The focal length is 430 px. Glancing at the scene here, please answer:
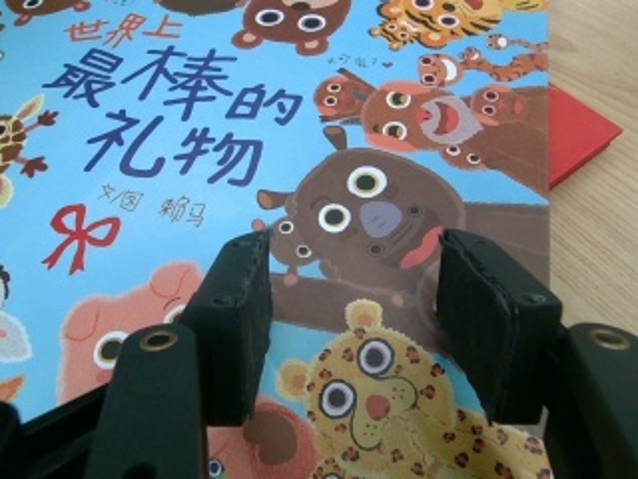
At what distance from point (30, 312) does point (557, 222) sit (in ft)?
0.53

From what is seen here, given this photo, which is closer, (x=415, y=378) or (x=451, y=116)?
(x=415, y=378)

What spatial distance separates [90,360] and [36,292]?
0.03m

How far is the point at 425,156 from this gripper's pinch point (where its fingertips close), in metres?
0.05

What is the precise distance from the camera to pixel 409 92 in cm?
15.0

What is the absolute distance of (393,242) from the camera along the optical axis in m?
0.12

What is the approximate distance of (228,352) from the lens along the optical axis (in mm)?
70

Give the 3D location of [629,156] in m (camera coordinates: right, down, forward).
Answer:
(0.113, -0.030, 0.156)

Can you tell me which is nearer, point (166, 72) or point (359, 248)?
point (359, 248)

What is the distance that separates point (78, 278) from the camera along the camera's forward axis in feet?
0.40

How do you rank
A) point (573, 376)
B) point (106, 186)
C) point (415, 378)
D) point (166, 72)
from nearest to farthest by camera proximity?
point (573, 376), point (415, 378), point (106, 186), point (166, 72)

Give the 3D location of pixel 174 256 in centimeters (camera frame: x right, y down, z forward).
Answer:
(-4.1, 0.5, 12.3)

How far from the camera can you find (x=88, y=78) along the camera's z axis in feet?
0.54

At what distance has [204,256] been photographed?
4.80 inches

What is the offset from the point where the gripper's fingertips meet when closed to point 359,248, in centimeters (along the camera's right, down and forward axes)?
(0.2, -0.4, 0.8)

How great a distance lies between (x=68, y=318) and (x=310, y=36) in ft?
0.43

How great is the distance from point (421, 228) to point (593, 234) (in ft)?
0.21

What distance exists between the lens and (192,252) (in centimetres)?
12.3

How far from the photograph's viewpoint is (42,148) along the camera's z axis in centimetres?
14.7

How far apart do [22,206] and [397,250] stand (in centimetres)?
11.6

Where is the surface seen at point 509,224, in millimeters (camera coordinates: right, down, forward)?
(53, -4, 121)

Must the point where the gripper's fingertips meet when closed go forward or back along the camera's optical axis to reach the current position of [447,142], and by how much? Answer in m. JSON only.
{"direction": "forward", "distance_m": 0.025}

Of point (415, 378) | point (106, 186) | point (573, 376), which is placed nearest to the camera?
point (573, 376)

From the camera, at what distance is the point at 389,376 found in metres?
0.10

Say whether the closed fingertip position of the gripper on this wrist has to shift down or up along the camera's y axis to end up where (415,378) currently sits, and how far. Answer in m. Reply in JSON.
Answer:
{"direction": "down", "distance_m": 0.026}

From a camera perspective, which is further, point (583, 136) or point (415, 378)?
point (583, 136)

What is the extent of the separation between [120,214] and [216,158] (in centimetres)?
3.4
